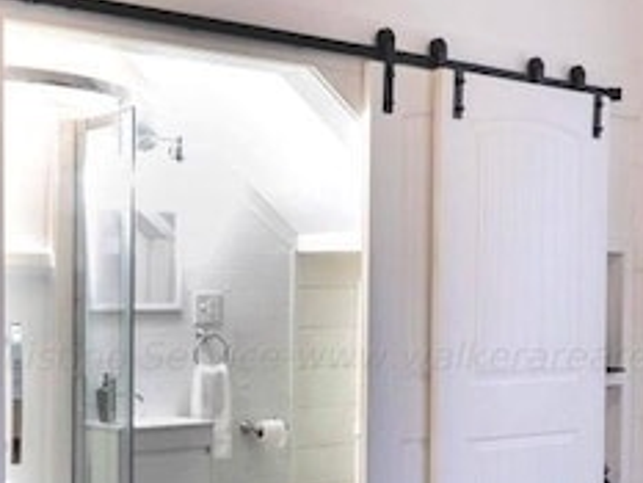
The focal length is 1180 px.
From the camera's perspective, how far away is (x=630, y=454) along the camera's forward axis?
477 cm

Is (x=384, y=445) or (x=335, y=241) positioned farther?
(x=335, y=241)

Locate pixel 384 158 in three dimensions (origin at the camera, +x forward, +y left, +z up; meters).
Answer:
(3.86, -0.19, 0.26)

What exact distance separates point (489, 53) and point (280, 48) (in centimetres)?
90

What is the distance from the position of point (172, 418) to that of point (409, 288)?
1054 mm

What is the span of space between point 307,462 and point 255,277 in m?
0.79

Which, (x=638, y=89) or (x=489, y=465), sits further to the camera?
(x=638, y=89)

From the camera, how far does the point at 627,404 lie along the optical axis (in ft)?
15.6

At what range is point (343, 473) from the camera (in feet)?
16.1

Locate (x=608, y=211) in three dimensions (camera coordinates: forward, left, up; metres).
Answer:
(4.62, -1.05, 0.10)

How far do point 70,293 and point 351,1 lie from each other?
4.18ft

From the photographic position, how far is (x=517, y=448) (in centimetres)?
414

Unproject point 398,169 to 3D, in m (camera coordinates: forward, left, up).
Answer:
(3.89, -0.24, 0.22)

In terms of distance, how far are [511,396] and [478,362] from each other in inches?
7.6

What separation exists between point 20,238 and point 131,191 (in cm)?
48

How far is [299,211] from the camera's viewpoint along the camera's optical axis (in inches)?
187

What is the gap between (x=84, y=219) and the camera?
3.74 metres

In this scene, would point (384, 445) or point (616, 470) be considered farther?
point (616, 470)

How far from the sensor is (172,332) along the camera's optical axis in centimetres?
440

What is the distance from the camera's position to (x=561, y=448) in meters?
4.30

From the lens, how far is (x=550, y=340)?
4282 millimetres
